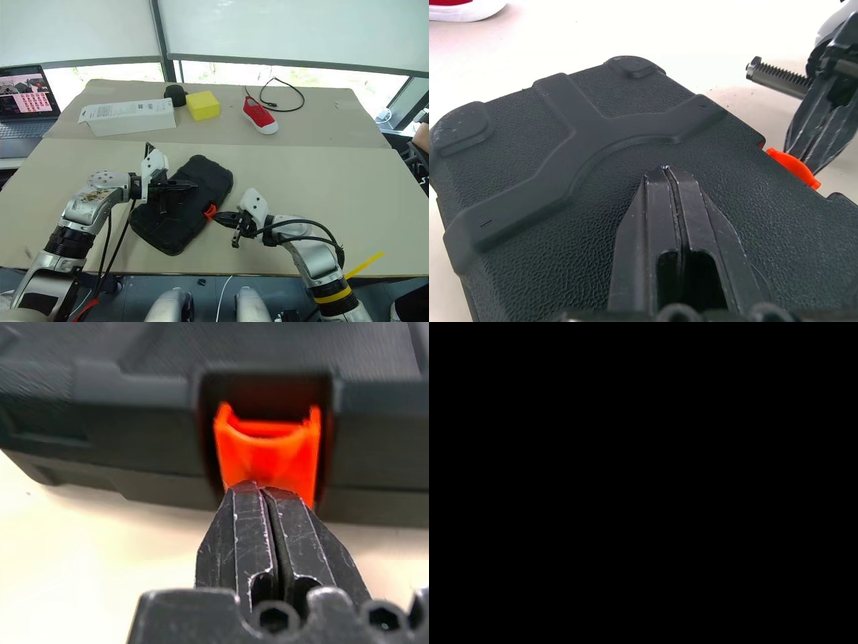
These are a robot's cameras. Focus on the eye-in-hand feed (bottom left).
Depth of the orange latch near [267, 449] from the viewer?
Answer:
Roughly 86 millimetres.
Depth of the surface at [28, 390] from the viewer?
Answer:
Roughly 115 millimetres.
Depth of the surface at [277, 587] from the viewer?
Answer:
Roughly 62 millimetres.
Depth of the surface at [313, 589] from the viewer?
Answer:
Roughly 59 millimetres.
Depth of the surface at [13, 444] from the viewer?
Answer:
Roughly 137 millimetres.
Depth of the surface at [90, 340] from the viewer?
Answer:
Roughly 120 millimetres.
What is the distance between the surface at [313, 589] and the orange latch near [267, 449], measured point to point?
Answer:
Roughly 37 millimetres.
